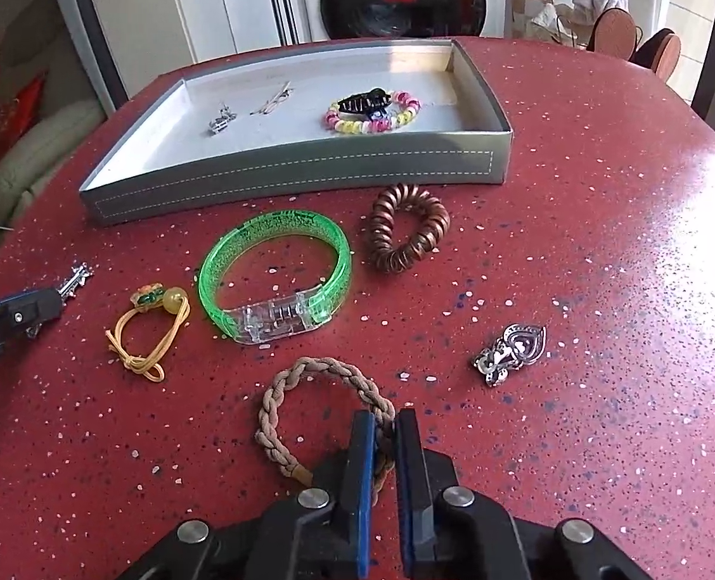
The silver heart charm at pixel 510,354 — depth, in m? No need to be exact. 0.14
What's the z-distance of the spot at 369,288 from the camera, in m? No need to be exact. 0.18
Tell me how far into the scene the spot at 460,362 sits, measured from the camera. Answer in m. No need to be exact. 0.15
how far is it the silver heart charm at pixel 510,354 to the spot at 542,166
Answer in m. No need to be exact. 0.15
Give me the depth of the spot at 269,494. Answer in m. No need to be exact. 0.13
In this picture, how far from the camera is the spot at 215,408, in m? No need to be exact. 0.15
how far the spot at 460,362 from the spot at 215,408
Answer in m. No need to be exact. 0.10
